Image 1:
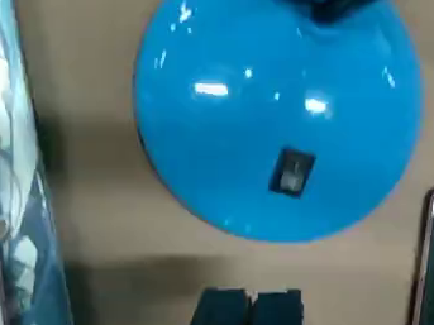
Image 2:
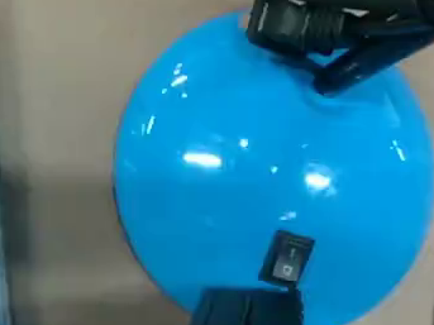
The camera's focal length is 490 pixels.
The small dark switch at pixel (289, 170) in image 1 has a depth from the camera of 19.9 centimeters.
